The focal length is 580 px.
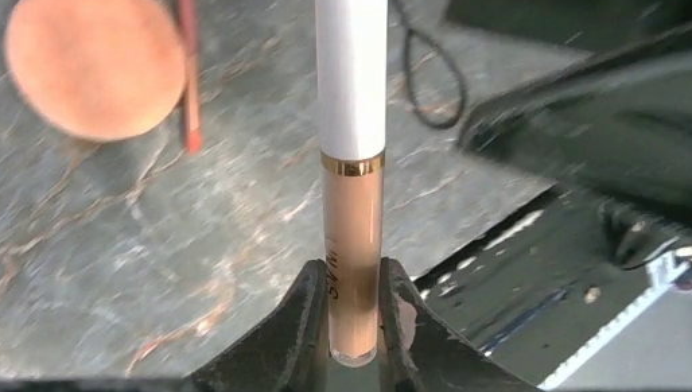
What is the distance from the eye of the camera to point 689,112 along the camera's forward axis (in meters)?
0.116

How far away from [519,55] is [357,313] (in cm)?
22.7

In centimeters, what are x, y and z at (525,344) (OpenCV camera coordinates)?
(11.3, 9.3, 36.2)

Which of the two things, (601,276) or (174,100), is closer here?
(174,100)

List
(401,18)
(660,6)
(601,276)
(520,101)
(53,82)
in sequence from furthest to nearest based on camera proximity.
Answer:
(601,276)
(401,18)
(53,82)
(660,6)
(520,101)

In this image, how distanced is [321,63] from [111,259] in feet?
0.527

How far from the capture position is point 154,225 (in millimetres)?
238

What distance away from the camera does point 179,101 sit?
23.4cm

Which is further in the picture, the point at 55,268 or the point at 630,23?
the point at 55,268

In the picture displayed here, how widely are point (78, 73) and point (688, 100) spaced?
7.33 inches

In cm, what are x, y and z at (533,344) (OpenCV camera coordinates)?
(12.0, 9.4, 36.6)

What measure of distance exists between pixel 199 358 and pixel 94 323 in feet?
0.158

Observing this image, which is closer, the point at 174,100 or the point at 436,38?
the point at 174,100

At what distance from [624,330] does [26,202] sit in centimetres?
39.0

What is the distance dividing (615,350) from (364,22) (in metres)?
0.396

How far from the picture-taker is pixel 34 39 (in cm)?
19.7

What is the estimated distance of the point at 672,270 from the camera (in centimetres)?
43.6

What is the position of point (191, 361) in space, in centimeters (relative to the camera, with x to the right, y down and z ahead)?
(-6.8, 7.3, 25.7)

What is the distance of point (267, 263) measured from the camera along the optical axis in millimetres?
267

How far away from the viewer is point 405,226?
0.991ft

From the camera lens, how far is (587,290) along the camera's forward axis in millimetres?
386

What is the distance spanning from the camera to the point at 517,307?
35.5 centimetres

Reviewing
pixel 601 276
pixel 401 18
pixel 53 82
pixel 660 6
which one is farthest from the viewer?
pixel 601 276
